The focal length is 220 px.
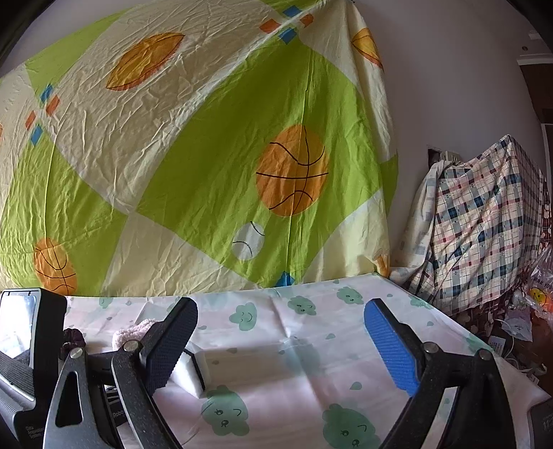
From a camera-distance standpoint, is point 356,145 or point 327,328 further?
point 356,145

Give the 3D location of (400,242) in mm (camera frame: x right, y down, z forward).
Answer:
(292, 39, 460)

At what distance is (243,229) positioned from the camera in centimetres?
38.6

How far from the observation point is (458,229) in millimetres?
383

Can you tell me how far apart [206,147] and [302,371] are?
1.161ft

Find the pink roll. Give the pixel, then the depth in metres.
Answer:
[133,333], 0.167 metres

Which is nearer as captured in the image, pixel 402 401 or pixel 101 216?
pixel 402 401

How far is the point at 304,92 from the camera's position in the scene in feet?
1.162

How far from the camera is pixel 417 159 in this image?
17.97 inches

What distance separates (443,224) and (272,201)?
39.5 cm

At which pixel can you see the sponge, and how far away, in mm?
[190, 373], 154 mm

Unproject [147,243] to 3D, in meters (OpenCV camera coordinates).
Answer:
(-0.237, 0.031, 0.353)

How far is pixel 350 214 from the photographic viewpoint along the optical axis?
406 millimetres

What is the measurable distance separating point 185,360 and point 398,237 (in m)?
0.492

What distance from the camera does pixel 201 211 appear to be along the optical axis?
370 millimetres

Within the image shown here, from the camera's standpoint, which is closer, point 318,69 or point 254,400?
point 254,400

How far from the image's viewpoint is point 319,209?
403 millimetres

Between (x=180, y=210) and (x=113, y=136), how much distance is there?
0.622ft

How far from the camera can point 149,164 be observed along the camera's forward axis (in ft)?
1.019
